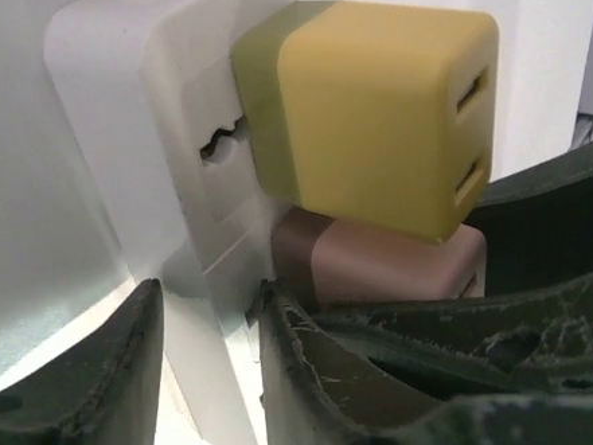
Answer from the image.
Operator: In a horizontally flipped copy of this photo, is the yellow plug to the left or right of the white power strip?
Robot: Left
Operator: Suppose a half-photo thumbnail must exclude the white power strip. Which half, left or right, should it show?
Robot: Right
